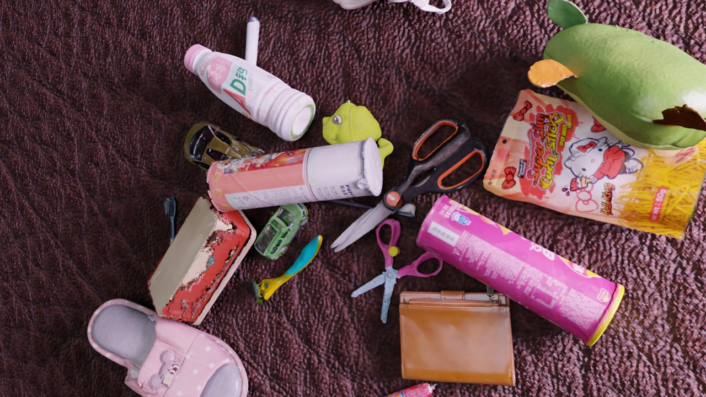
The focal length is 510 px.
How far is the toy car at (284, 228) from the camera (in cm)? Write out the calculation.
Edge pixels: (300, 203), (263, 256)
Real span across the view ≈ 8.8 cm
Span in the image = √((300 − 263)² + (256 − 203)²) = 65 px
Distance from the camera = focal length × real span / span in the image = 510 × 8.8 / 65 = 69.0 cm
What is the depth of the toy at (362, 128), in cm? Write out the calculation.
Edge pixels: (323, 118), (393, 148)
Real span across the view ≈ 10.0 cm
Span in the image = √((393 − 323)² + (148 − 118)²) = 76 px
Distance from the camera = focal length × real span / span in the image = 510 × 10.0 / 76 = 67.1 cm
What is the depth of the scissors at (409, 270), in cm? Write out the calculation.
Edge pixels: (440, 258), (382, 322)
Real span across the view ≈ 10.8 cm
Span in the image = √((440 − 382)² + (322 − 258)²) = 86 px
Distance from the camera = focal length × real span / span in the image = 510 × 10.8 / 86 = 64.0 cm
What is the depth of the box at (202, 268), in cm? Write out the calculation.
Edge pixels: (232, 211), (164, 317)
Real span across the view ≈ 17.5 cm
Span in the image = √((232 − 164)² + (317 − 211)²) = 126 px
Distance from the camera = focal length × real span / span in the image = 510 × 17.5 / 126 = 70.8 cm
